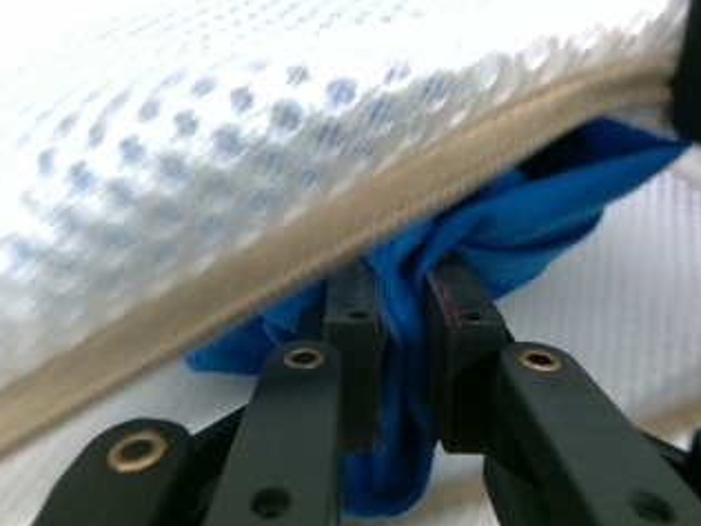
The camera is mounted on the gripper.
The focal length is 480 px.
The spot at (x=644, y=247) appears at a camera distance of 7.0 inches.
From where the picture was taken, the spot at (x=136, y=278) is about 2.5 inches away.
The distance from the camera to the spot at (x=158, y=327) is 2.8 inches.
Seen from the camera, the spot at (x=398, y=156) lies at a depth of 2.4 inches.
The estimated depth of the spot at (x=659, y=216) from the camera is 7.5 inches.
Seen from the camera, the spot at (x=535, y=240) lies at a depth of 4.0 inches.
